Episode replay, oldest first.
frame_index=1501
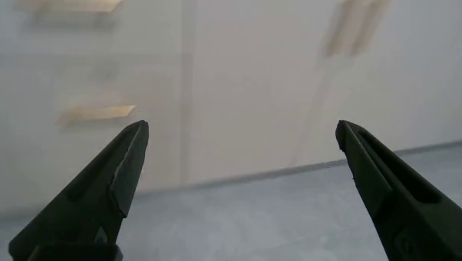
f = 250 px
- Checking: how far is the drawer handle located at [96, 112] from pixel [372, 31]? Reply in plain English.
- Estimated: 0.78 m.
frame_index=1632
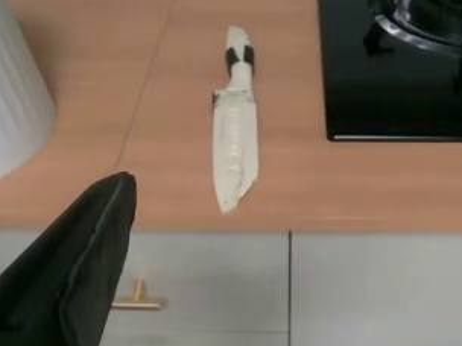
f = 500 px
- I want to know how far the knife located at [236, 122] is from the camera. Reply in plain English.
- I'd estimate 0.49 m.
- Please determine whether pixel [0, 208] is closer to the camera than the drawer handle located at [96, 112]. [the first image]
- No
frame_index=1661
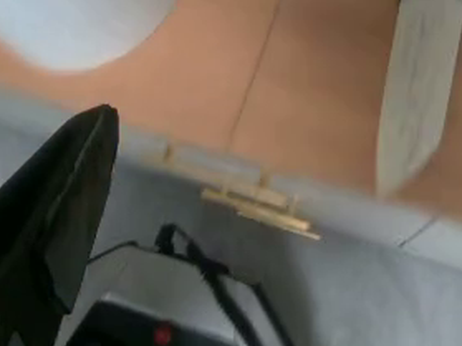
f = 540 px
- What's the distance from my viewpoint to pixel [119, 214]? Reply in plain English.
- That's 1.30 m.
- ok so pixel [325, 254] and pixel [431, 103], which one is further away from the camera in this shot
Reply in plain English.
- Looks like pixel [325, 254].
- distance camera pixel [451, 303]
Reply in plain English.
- 1.08 m or so.
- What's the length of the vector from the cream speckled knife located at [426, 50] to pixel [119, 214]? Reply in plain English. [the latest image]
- approx 1.03 m
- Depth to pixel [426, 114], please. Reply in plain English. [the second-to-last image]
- Its depth is about 0.50 m.
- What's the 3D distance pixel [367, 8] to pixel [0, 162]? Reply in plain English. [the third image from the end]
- Close to 1.03 m.
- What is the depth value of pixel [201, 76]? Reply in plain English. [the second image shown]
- Somewhere near 0.56 m.
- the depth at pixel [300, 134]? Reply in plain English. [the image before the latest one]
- 0.49 m, roughly.
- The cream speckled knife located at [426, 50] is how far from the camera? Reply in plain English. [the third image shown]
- About 0.36 m from the camera.
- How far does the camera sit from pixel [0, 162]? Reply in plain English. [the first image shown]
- Roughly 0.63 m.
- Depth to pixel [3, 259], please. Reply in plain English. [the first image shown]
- 0.71 m from the camera.
